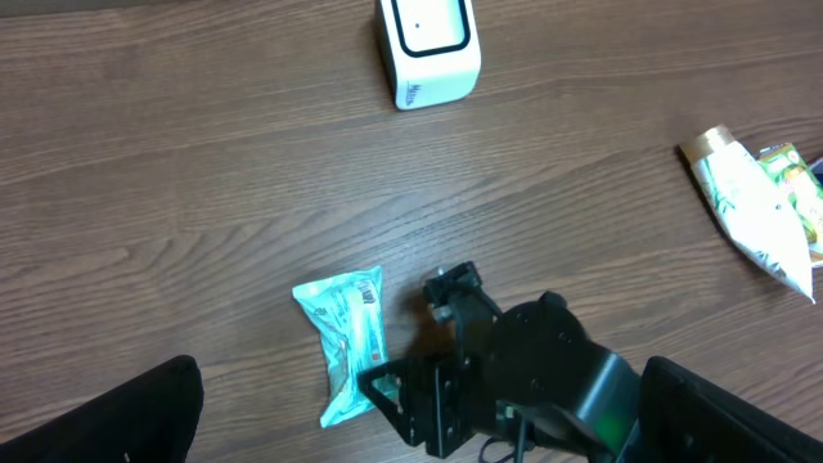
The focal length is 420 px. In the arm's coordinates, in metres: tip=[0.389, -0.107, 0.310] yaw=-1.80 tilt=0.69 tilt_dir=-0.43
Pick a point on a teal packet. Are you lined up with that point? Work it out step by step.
Teal packet: pixel (338, 300)
Going straight down, the gripper lands at: (358, 340)
Offset right in the picture ≈ -0.019 m
Offset up in the picture ≈ 0.036 m
Picture right, in the arm's axes = (cos(yaw), sin(yaw)) = (cos(-1.80), sin(-1.80)) = (-0.227, -0.974)
Picture up, in the arm's axes = (-sin(yaw), cos(yaw)) = (0.974, -0.227)
Move = offset right × picture right + offset up × picture up = -0.019 × (-0.227, -0.974) + 0.036 × (0.974, -0.227) = (0.039, 0.010) m
Goal = tip + move = (0.389, -0.107) + (0.039, 0.010) = (0.428, -0.097) m
Length of the move = √(0.039² + 0.010²) = 0.040 m
Lined up (within 0.02 m)? 0.040 ≥ 0.02, so no
